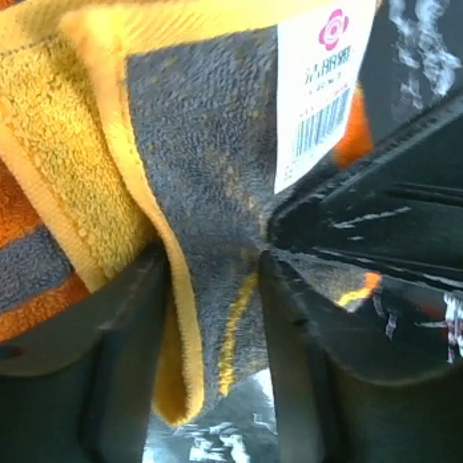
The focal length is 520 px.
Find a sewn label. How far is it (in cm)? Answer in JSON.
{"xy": [322, 41], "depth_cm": 11.8}
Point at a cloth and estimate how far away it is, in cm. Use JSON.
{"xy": [103, 125], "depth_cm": 11.4}
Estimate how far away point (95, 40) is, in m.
0.10
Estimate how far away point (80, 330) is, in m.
0.09
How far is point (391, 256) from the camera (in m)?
0.14
